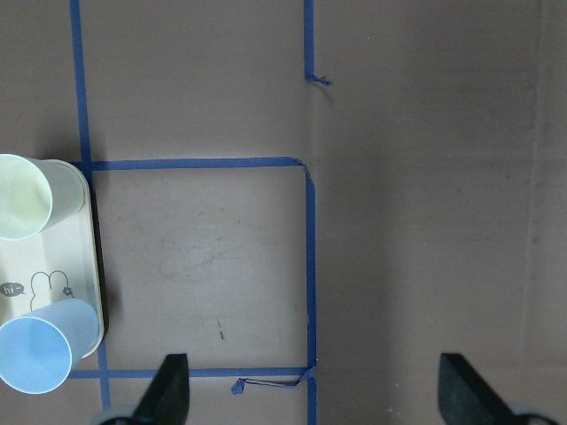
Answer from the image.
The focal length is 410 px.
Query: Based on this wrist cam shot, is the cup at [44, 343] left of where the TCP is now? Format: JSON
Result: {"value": true}
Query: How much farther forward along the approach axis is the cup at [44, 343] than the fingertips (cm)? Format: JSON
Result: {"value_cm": 27.0}
